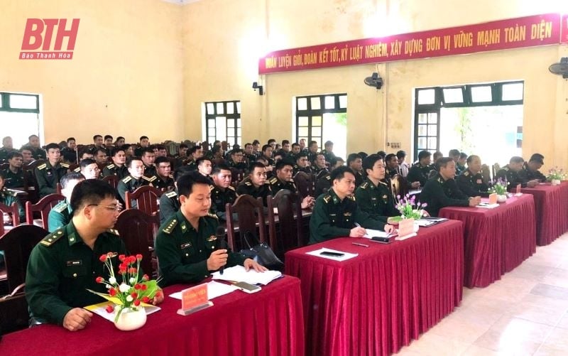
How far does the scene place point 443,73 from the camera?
8391mm

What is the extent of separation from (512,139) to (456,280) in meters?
5.67

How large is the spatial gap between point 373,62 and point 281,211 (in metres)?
6.56

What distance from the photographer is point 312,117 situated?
10.6 m

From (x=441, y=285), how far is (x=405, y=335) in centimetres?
56

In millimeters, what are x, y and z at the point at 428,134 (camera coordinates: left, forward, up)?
(-2802, 8930, 840)

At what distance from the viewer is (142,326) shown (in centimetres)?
154

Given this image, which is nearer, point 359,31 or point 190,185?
point 190,185

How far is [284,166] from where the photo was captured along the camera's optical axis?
196 inches

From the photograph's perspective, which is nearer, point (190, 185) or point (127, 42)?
point (190, 185)

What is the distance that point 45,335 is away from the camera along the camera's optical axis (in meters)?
1.51

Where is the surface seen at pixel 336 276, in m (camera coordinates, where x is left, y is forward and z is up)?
(-0.27, 2.40, -0.51)

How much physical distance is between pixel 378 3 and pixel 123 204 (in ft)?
21.7

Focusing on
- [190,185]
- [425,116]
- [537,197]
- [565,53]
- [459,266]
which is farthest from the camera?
[425,116]

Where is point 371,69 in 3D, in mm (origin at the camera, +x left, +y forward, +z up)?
(-1775, 9320, 2185)

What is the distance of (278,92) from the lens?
36.1ft

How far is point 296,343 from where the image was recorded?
2.09 metres

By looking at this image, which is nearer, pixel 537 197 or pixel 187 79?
pixel 537 197

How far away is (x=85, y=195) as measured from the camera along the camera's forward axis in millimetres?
1804

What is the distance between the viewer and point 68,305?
66.7 inches

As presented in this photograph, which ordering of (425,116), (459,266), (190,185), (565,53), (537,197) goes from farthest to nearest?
(425,116)
(565,53)
(537,197)
(459,266)
(190,185)

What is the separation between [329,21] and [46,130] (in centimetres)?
665

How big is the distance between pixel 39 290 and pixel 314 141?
29.5ft
